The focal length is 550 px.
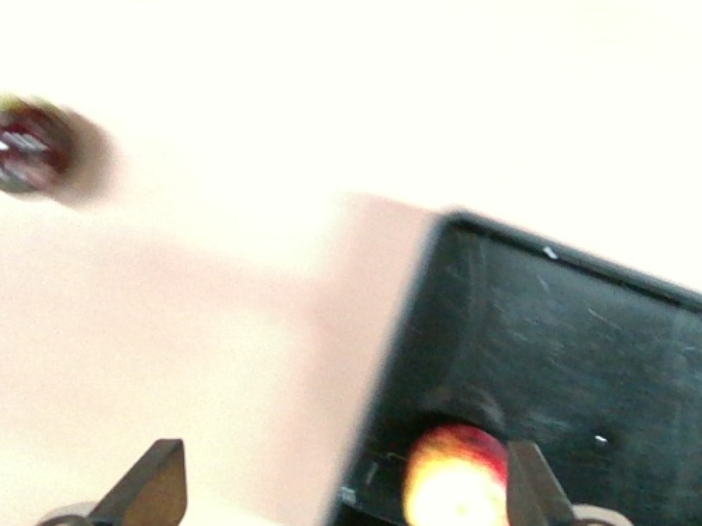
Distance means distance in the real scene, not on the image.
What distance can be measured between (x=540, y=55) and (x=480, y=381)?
0.699 feet

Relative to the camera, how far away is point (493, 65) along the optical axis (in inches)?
13.20

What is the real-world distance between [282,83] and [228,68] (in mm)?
37

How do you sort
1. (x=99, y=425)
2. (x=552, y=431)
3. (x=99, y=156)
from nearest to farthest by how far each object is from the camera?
(x=552, y=431), (x=99, y=156), (x=99, y=425)

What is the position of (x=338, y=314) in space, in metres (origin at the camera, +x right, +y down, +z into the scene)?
(-0.008, 0.035, 0.374)

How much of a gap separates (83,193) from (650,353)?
0.400 meters

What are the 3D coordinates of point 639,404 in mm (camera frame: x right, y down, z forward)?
(191, 94, 349)

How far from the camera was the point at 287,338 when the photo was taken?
1.254ft

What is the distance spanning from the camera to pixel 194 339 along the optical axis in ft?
1.292

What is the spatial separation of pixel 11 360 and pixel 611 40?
0.473 m

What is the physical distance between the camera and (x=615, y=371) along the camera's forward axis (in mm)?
348

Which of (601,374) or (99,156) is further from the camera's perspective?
(99,156)

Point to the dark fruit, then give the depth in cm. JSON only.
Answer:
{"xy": [20, 148], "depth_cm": 33.9}

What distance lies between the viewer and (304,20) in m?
0.350

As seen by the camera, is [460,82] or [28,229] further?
[28,229]

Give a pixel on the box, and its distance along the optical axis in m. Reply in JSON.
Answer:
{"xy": [628, 343], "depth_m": 0.344}

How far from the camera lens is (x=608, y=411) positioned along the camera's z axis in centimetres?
35.2

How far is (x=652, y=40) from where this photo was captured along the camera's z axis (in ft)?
1.046

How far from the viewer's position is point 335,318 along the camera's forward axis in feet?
1.230
